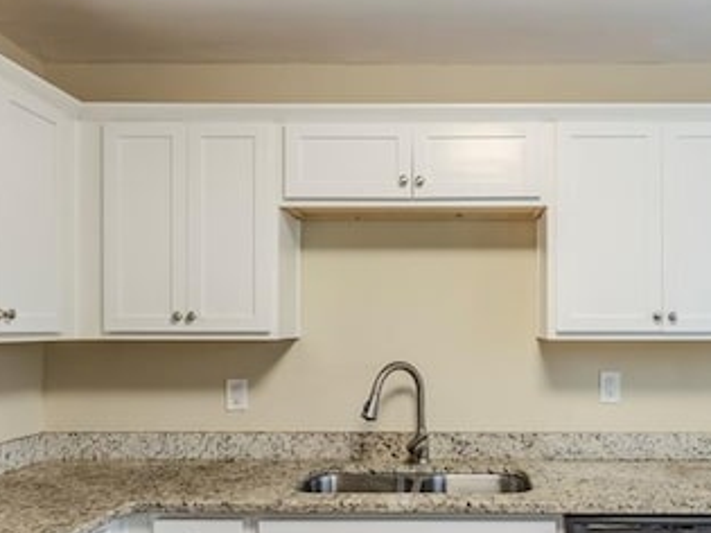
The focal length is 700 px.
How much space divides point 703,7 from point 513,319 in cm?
126

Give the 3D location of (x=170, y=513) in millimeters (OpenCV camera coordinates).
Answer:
(-550, 755, 2166)

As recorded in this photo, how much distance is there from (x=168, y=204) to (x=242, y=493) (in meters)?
1.05

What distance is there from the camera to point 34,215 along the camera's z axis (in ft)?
7.95

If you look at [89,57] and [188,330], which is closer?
[188,330]

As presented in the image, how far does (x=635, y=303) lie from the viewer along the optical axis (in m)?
2.35

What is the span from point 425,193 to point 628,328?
33.6 inches

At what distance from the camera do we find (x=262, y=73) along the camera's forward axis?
9.75ft

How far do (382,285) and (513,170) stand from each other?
0.70 metres

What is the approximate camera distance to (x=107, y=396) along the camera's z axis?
2.92m

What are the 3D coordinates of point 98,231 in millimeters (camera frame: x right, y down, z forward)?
(-880, -109, 2642)

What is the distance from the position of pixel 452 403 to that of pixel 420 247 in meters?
0.63

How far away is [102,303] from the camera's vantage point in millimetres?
2616

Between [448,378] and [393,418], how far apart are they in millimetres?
269

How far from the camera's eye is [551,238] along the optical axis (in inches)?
94.6

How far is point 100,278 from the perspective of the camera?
262 cm

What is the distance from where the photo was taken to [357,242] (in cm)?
283

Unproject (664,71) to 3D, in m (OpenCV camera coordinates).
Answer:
(1.23, -0.77, 2.73)

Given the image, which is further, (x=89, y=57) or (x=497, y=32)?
(x=89, y=57)

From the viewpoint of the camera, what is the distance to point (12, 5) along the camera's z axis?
2.61 metres
